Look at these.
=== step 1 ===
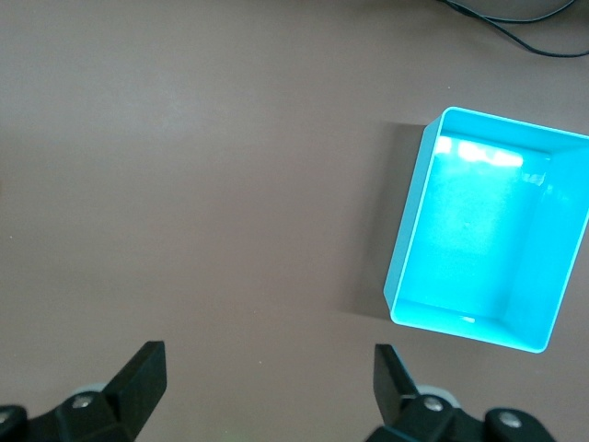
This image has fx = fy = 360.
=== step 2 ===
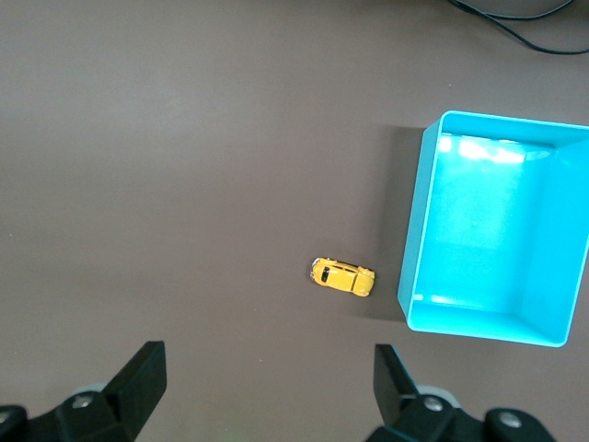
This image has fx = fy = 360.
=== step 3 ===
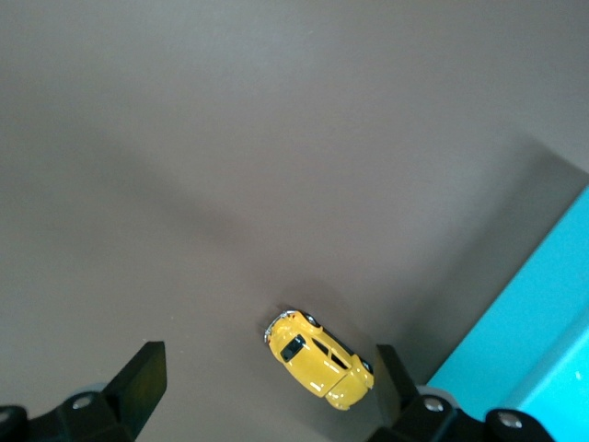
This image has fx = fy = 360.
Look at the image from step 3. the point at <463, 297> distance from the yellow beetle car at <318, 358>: 14.2cm
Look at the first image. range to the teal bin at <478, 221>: 60.5cm
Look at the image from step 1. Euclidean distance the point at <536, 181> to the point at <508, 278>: 17.1cm
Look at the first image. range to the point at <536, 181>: 59.4cm
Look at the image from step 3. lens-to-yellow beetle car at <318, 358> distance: 30.4cm
